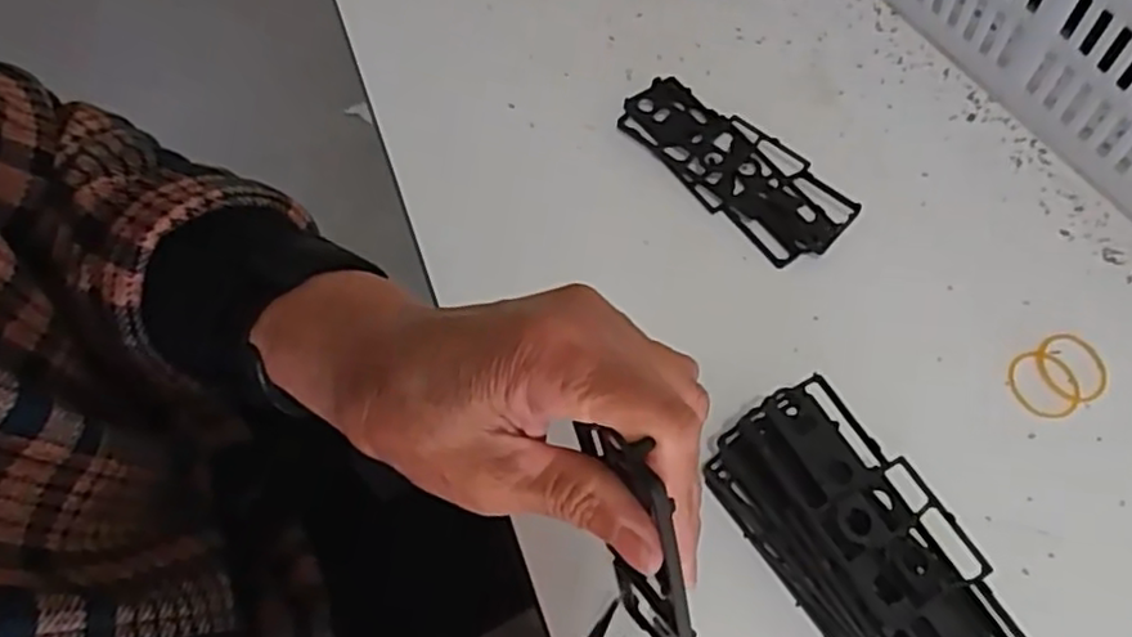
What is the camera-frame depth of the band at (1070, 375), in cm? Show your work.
Opposite edges: (1070, 334), (1070, 413)
Real span across the line of sight ≈ 3.5 cm
Apparent span = 413 − 334 = 79 px
Focal length ≈ 810 px
Depth = focal length × real span / apparent span = 810 × 3.5 / 79 = 35.9 cm
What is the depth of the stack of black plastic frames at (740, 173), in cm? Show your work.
Opposite edges: (643, 90), (830, 247)
Real span across the line of sight ≈ 12.0 cm
Apparent span = √((830 − 643)² + (247 − 90)²) = 244 px
Depth = focal length × real span / apparent span = 810 × 12.0 / 244 = 39.8 cm
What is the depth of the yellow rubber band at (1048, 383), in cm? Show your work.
Opposite edges: (1023, 352), (1062, 419)
Real span across the line of sight ≈ 3.4 cm
Apparent span = √((1062 − 1023)² + (419 − 352)²) = 78 px
Depth = focal length × real span / apparent span = 810 × 3.4 / 78 = 35.3 cm
